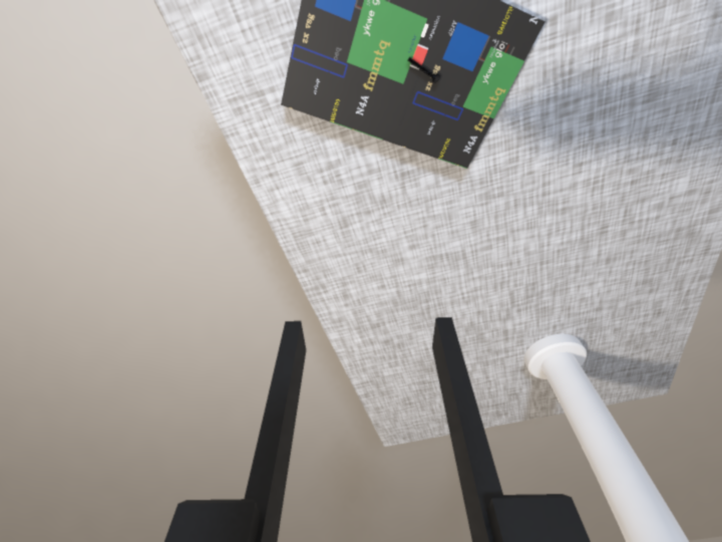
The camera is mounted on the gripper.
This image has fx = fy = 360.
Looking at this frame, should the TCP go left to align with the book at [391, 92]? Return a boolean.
False
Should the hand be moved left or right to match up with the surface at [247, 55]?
Left
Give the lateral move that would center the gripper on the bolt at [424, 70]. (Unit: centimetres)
Right by 5.4 centimetres
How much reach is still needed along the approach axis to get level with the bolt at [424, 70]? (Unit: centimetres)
27.2 centimetres
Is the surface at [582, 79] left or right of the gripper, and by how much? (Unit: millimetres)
Right by 210 millimetres
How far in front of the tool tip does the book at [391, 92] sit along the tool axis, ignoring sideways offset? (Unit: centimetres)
27.7 centimetres
